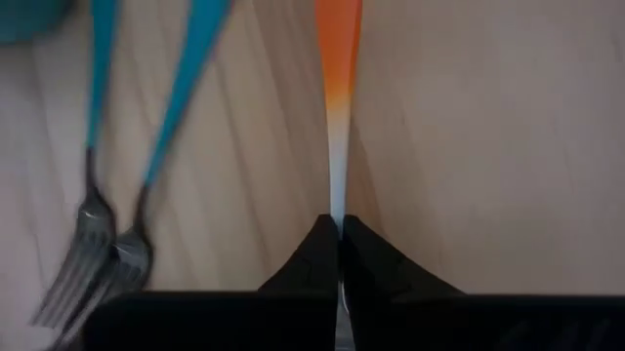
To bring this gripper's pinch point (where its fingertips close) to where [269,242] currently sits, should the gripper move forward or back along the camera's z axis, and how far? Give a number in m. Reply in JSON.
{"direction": "forward", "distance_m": 0.023}

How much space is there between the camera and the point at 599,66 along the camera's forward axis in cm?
11.1

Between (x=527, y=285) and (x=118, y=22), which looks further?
(x=118, y=22)

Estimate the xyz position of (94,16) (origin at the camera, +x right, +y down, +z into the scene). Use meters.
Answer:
(-0.105, -0.077, 0.148)

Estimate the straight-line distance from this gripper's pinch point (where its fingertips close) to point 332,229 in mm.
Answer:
19

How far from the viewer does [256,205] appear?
0.13 meters

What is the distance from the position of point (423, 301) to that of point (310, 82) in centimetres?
10.3

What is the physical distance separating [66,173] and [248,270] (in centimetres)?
10.2

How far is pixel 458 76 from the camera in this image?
0.392 feet

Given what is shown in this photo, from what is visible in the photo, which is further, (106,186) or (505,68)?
(106,186)

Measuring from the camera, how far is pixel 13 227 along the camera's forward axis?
0.511 feet

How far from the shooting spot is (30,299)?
0.15 m

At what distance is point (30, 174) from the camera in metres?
0.15

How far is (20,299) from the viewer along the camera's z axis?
15.4 centimetres

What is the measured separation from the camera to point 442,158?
12.0 centimetres

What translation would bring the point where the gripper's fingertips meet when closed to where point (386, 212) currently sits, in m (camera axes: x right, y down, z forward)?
(0.018, -0.006, 0.014)

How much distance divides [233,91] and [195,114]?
20 mm

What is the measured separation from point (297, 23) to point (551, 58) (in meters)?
0.10

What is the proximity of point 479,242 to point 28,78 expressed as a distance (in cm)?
22.0

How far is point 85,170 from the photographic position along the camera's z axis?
0.15 m

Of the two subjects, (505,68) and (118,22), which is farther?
(118,22)

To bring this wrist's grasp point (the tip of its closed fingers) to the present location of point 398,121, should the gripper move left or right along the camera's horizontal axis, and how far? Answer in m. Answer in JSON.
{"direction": "right", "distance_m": 0.023}

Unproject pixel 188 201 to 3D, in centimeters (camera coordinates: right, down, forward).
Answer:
(-5.5, 1.0, 13.9)

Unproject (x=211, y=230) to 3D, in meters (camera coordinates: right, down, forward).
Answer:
(-0.045, 0.022, 0.137)

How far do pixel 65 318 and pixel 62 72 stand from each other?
118 mm
